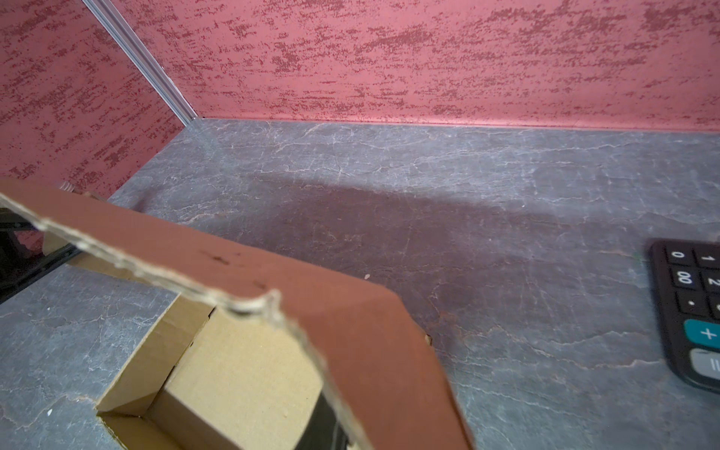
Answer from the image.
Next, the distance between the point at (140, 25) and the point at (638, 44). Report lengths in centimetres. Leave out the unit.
90.0
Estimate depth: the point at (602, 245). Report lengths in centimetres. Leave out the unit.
26.2
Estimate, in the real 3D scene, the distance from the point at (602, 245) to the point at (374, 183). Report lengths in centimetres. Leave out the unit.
27.5
